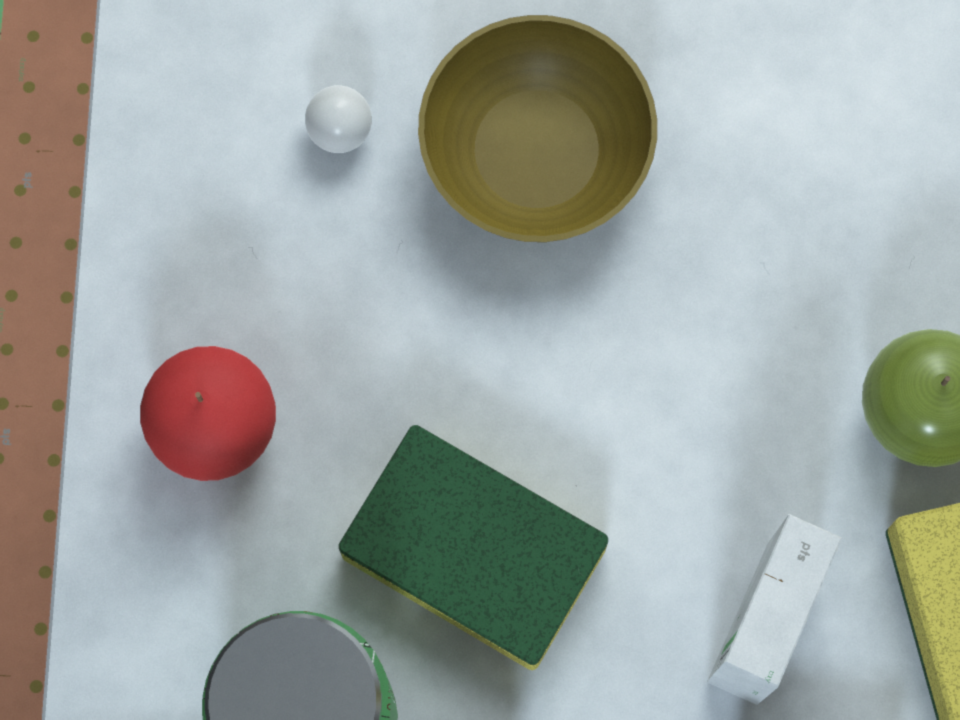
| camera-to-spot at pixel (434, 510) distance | 110.2 cm |
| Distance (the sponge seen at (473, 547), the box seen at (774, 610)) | 15.1 cm |
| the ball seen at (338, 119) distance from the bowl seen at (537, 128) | 10.3 cm |
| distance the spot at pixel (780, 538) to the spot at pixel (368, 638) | 21.1 cm |
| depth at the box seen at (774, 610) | 103.2 cm |
